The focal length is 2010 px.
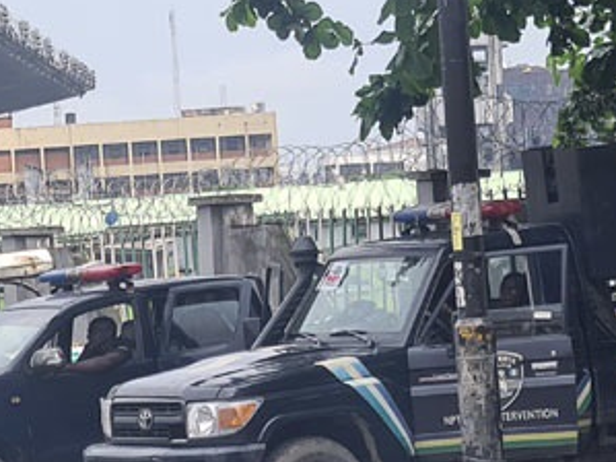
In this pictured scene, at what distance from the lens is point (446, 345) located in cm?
1273

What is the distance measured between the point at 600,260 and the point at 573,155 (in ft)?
2.70

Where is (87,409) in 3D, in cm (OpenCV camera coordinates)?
(-169, 137, 1535)

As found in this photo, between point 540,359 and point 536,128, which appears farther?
point 536,128

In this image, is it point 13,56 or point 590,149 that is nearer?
point 590,149

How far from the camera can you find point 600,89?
764 inches

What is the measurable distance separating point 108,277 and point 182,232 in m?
6.41

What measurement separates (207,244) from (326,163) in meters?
1.46

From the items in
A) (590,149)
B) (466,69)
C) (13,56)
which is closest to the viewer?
(466,69)

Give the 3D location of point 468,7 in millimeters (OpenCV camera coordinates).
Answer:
(963, -1340, 12058)

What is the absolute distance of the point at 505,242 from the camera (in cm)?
1311

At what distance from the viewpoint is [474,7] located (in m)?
13.2

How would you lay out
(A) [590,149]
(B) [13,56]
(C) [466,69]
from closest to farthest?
(C) [466,69] → (A) [590,149] → (B) [13,56]

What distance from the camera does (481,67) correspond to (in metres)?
16.9

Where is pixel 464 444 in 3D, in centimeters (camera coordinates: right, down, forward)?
(90, 123, 1157)

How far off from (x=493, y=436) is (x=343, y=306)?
215cm

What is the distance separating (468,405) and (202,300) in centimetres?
494

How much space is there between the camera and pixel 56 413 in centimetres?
1521

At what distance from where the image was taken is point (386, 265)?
13273mm

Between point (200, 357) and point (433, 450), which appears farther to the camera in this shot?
point (200, 357)

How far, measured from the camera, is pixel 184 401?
12.4 metres

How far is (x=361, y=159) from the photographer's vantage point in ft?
69.9

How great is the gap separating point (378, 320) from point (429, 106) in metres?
5.76
